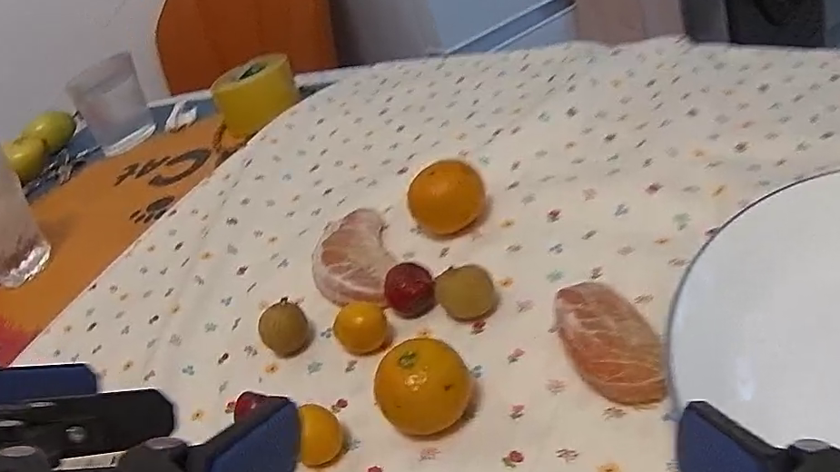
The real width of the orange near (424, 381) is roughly 3.8 centimeters.
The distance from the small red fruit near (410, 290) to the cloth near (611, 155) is 15.9 centimeters.
